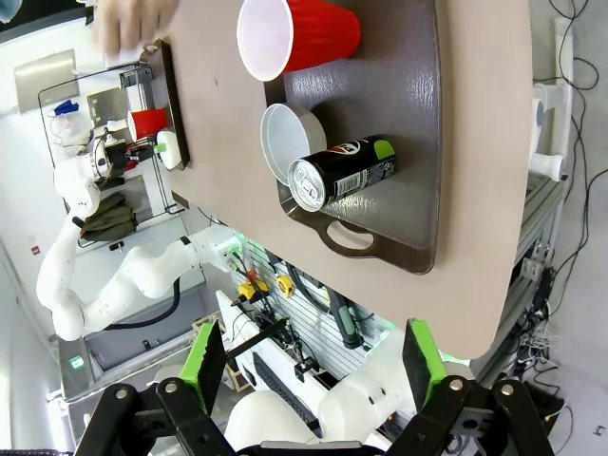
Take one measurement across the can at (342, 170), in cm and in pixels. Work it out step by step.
Physical size ≈ 4.9 cm
Endpoints: (331, 147), (353, 193)
Size in the image = sqrt((353 - 331)^2 + (193 - 147)^2) = 51 px
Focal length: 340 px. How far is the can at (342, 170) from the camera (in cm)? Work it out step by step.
Distance from the camera = focal length * physical size / size in the image = 340 * 4.9 / 51 = 32.7 cm
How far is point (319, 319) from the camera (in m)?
0.960
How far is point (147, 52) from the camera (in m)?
0.879
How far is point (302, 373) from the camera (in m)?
1.070
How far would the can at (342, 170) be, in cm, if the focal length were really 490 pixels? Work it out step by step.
Distance from the camera = focal length * physical size / size in the image = 490 * 4.9 / 51 = 47.1 cm
